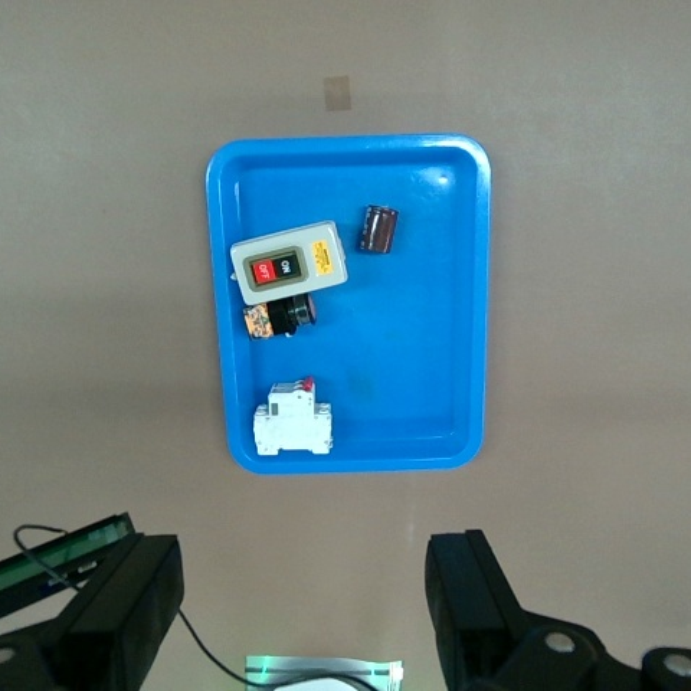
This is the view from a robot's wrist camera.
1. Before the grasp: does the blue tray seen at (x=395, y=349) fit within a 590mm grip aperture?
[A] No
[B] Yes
[B] Yes
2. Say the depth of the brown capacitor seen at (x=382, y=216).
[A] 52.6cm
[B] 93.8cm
[A] 52.6cm
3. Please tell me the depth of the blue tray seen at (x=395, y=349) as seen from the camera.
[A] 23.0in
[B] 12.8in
[A] 23.0in
